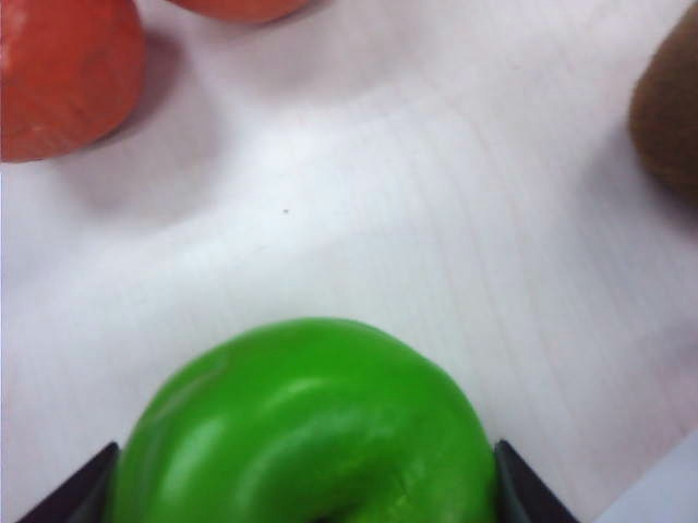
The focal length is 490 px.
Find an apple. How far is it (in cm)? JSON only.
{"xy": [309, 420], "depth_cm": 8.1}
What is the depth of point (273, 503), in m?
0.08
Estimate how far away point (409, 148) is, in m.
0.16
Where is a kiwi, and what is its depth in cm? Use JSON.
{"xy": [665, 98], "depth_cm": 12.3}
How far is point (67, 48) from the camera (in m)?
0.13
